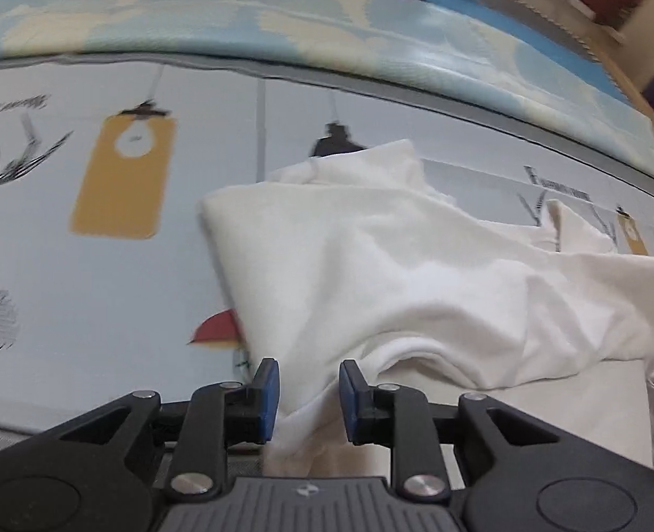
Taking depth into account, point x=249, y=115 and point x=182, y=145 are 6.8 cm apart.
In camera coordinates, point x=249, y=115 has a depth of 31.4 cm.
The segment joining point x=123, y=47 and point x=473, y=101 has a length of 40.7 cm.
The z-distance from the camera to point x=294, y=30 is 38.8 cm.
